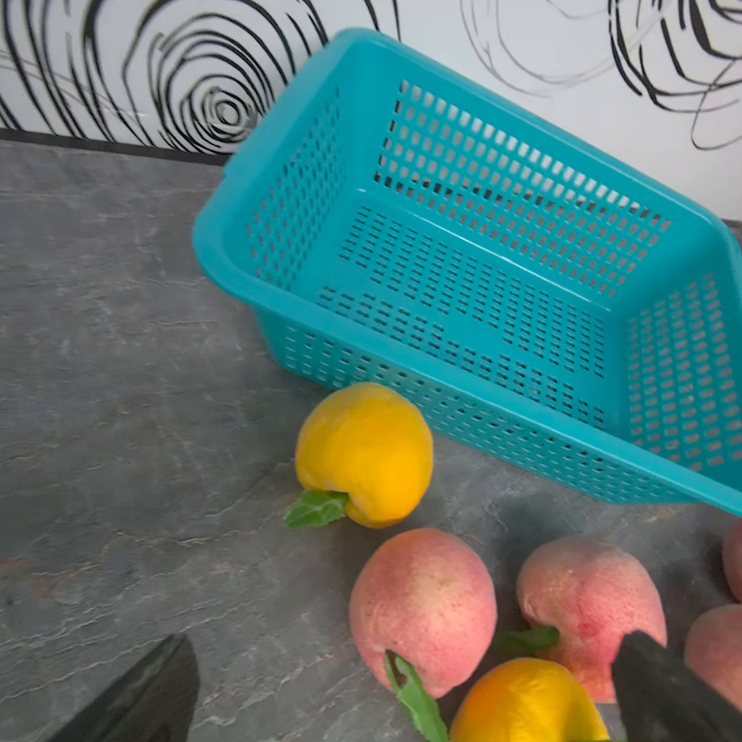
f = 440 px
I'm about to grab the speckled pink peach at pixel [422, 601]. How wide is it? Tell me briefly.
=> The speckled pink peach at pixel [422, 601] is approximately 6.9 centimeters in width.
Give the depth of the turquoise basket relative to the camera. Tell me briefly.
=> The turquoise basket sits 40.1 centimeters from the camera.
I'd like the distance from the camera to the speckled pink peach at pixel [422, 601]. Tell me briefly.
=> The camera is separated from the speckled pink peach at pixel [422, 601] by 19.7 centimeters.
